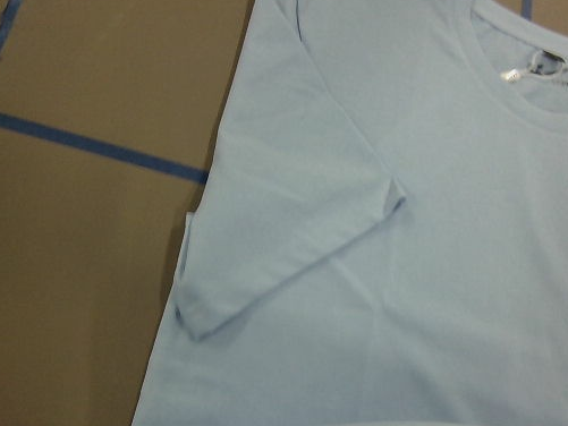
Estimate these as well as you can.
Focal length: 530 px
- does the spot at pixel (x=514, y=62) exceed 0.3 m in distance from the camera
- Yep.
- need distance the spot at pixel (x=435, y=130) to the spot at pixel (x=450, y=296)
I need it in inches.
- Roughly 4.9 in in a straight line.
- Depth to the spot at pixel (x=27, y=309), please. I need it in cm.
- It's about 28.5 cm away.
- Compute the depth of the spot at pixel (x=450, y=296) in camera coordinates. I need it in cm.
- The spot at pixel (x=450, y=296) sits about 35.7 cm away.
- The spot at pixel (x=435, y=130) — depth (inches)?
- Estimated at 15.7 in.
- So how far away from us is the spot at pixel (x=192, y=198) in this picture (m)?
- 0.333 m or so.
